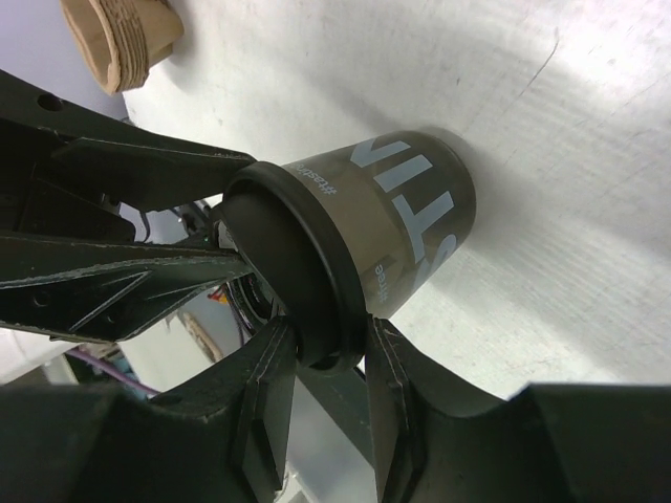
<question>Along the viewing direction, how far away is the point at (x=496, y=285)?</question>
<answer>about 21.2 centimeters</answer>
<question>The point at (x=352, y=161) or the point at (x=495, y=348), which one's closer?</question>
<answer>the point at (x=352, y=161)</answer>
<question>Which object has the greater depth, the point at (x=511, y=47) or the point at (x=71, y=193)?</question>
<answer>the point at (x=71, y=193)</answer>
<question>For this image, determine the depth of the point at (x=148, y=200).</question>
<answer>about 19.2 centimeters</answer>
<question>How far from the camera would you say the point at (x=431, y=82) is?</question>
<answer>about 18.9 centimeters</answer>
